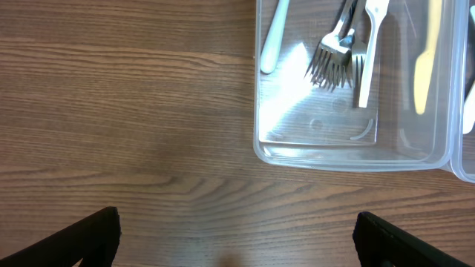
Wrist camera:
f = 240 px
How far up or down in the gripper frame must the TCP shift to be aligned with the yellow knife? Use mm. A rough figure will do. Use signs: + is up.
18
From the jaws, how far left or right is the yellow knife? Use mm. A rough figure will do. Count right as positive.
246
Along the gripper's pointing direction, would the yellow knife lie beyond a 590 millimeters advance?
no
